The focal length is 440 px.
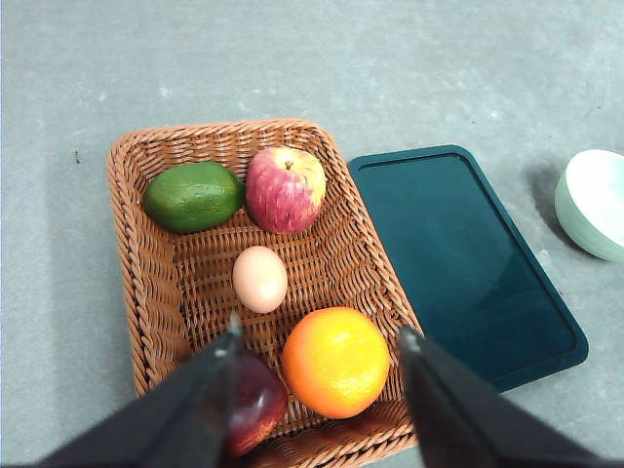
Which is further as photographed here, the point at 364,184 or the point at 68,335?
the point at 364,184

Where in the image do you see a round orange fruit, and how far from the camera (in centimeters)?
(336, 362), 29.9 centimeters

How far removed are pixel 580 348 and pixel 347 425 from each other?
24.9 centimetres

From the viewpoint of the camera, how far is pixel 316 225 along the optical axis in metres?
0.420

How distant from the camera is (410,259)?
43.6 cm

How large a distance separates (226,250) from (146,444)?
32.8cm

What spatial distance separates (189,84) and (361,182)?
23.0 cm

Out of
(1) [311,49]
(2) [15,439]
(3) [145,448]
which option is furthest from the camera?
(1) [311,49]

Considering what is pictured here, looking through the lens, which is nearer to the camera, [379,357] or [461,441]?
[461,441]

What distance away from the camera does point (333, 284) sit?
39.5 cm

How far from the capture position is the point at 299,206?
1.212 feet

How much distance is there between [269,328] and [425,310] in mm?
146

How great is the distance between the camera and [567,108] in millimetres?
634

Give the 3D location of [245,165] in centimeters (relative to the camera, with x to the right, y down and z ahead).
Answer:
(-7.7, -6.6, 43.0)

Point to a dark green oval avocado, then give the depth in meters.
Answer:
[193,195], 0.358 meters

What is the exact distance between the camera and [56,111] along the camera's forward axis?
1.488 ft

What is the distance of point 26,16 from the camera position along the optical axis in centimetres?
52.2

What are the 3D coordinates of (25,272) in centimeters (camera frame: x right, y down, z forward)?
(-24.2, 3.2, 36.1)

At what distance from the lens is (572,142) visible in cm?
59.4

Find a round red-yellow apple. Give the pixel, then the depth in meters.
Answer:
(285, 190), 0.360 meters

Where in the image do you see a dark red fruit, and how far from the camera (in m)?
(255, 402), 0.278 m

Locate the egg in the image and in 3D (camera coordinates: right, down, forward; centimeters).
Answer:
(260, 279), at (-5.0, 3.6, 34.4)
